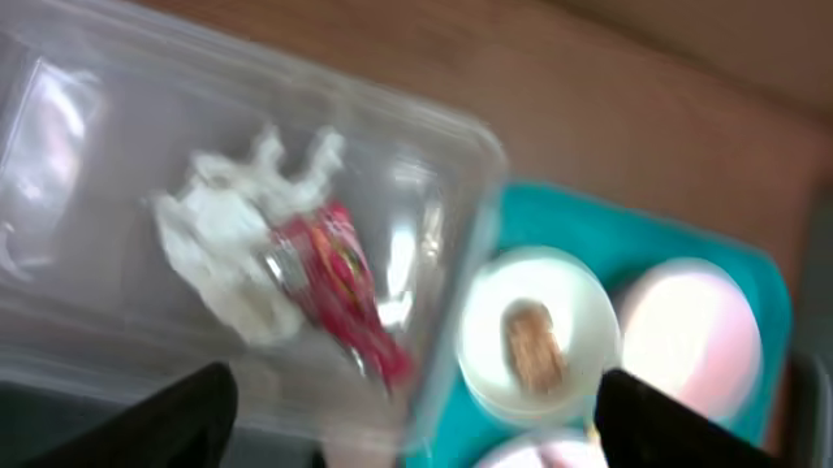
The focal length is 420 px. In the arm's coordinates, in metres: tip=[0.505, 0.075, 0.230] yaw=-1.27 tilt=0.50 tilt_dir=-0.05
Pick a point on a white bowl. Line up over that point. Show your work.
White bowl: at (536, 273)
Spot straight below the gripper: (361, 285)
Gap right in the image ≈ 0.123 m
Gap up in the image ≈ 0.010 m
Image right, in the arm's axes = (cos(yaw), sin(yaw)) = (cos(-1.27), sin(-1.27)) = (0.296, -0.955)
Image up, in the arm's axes = (-sin(yaw), cos(yaw)) = (0.955, 0.296)
Move = gap right · image right + gap up · image up = 0.123 · (0.296, -0.955) + 0.010 · (0.955, 0.296) = (0.046, -0.115) m
Goal = tip + move = (0.505, 0.075) + (0.046, -0.115) = (0.551, -0.040) m
Length of the move = √(0.046² + (-0.115)²) = 0.124 m
Lined up before moving (within 0.02 m)? 0.124 ≥ 0.02, so no
